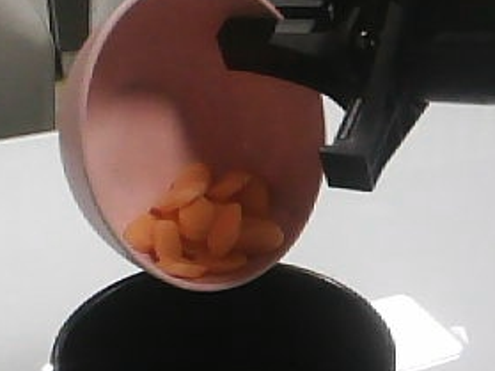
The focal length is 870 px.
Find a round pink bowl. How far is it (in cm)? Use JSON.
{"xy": [151, 103], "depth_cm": 40.2}
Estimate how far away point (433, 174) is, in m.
0.80
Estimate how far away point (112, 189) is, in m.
0.38
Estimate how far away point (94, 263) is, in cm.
67.8
